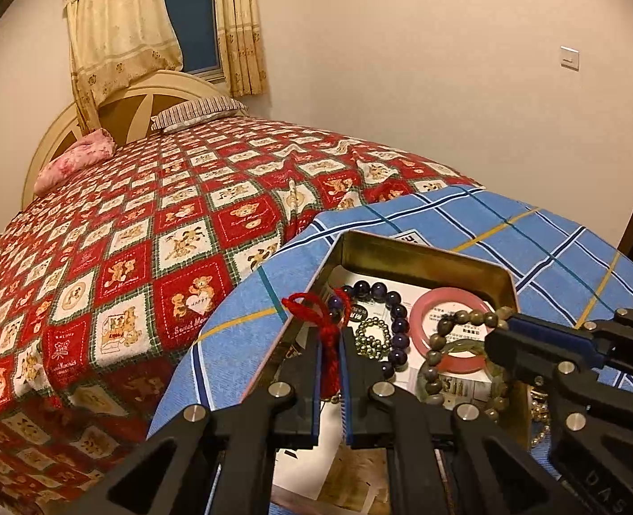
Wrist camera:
Pick the farther one: the open tin box at pixel (413, 252) or pixel (370, 149).
=> pixel (370, 149)
Find the blue checked towel and give the pixel.
=> (525, 243)
Need depth of pixel (301, 488) from the camera. Use centimetres. No need to be exact. Say it as you would aloud.
=> eleven centimetres
Camera-to-red patterned cover at pixel (145, 225) range? Use centimetres. No need to be exact. Say it as you would aloud.
=> thirty-nine centimetres
Is the gap between the camera and pixel (471, 398) smaller than 8 centimetres? Yes or no?
=> no
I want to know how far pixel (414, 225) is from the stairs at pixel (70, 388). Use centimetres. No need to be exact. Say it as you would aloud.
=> can't see any stairs
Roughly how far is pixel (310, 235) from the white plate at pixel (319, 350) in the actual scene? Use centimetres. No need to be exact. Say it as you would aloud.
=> no white plate in view
